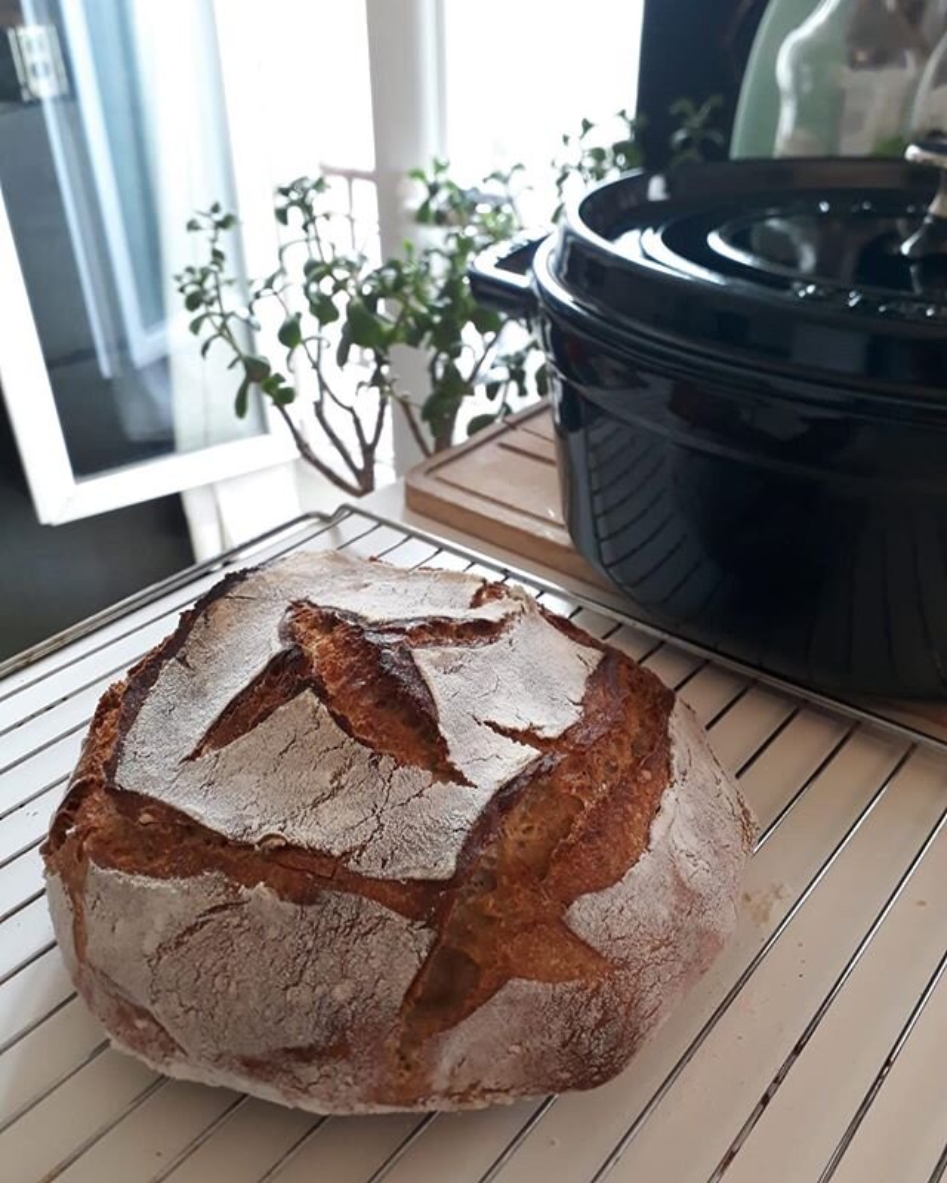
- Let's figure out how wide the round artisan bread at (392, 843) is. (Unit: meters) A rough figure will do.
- 0.23 meters
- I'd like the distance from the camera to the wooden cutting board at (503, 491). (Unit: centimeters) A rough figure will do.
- 75 centimeters
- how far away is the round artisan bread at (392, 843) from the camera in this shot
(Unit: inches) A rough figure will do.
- 20 inches
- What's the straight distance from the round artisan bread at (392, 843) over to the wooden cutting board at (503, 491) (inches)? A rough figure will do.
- 11 inches
